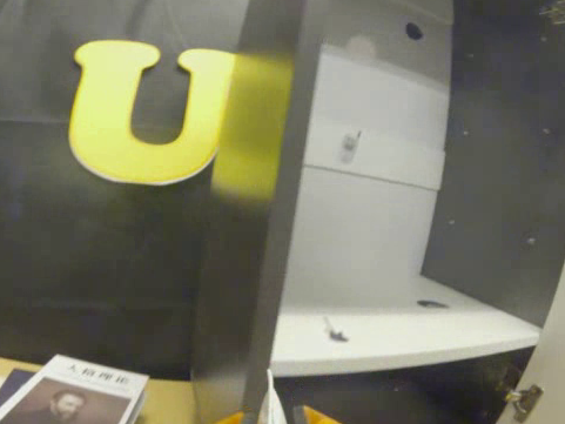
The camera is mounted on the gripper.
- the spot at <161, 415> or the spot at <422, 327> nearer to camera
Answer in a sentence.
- I'd say the spot at <422, 327>.
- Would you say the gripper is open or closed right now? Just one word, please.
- Open
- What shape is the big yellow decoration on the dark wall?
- It is shaped like the letter U.
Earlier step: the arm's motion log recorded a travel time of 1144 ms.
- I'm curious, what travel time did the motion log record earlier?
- 1144 ms
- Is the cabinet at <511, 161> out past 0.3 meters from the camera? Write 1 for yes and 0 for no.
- 1
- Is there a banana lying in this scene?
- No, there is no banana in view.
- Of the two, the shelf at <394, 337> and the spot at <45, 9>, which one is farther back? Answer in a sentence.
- It's the spot at <45, 9>.
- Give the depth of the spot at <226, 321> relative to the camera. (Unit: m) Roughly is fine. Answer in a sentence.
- Its depth is about 0.31 meters.
